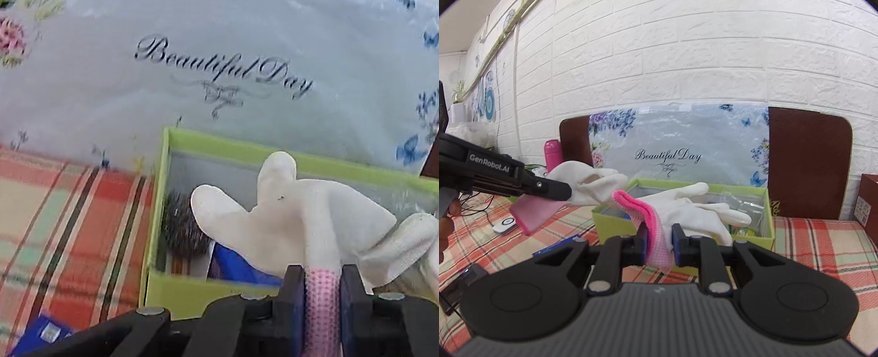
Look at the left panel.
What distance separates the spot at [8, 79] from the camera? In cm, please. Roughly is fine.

44 cm

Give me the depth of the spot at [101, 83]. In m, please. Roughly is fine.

0.45 m

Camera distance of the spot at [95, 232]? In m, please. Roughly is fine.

0.40 m

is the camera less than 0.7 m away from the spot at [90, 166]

Yes

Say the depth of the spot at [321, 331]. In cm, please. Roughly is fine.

12 cm

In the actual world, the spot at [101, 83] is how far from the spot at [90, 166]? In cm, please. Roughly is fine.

9 cm

